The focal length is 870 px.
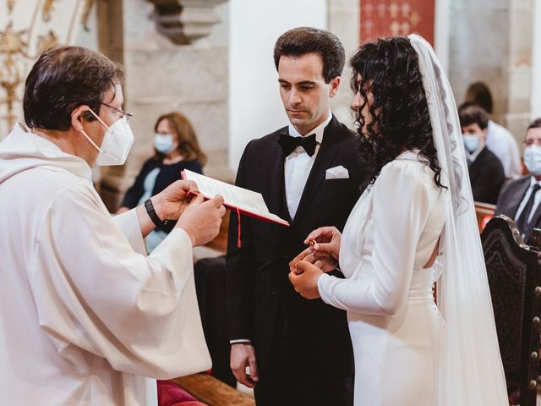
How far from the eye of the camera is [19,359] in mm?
1950

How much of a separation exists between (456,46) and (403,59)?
698cm

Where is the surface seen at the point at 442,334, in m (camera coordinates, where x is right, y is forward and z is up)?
(0.47, 2.36, -0.36)

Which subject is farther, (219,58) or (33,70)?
(219,58)

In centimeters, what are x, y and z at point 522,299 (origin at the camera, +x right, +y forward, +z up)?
(95, 328, -37)

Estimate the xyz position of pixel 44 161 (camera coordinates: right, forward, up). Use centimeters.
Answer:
(-51, 195, 9)

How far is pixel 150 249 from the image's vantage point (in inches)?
209

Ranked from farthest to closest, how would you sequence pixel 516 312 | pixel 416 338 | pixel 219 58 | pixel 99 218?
1. pixel 219 58
2. pixel 516 312
3. pixel 416 338
4. pixel 99 218

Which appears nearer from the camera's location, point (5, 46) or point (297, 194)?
point (297, 194)

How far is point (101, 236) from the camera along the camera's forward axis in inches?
74.7

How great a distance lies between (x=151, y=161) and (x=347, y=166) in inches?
124

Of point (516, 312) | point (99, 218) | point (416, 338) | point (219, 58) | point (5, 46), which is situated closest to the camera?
point (99, 218)

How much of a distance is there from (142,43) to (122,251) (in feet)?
16.0

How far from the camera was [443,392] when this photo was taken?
7.81 ft

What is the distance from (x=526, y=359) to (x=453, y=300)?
102 cm

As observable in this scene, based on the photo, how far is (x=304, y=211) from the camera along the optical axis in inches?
102

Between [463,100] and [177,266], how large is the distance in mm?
7471

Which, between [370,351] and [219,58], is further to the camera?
[219,58]

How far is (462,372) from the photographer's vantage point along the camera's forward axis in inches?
94.1

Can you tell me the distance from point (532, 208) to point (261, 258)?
8.06 ft

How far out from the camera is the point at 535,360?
3230 millimetres

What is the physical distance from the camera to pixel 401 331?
7.38 feet

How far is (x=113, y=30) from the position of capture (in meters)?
6.71
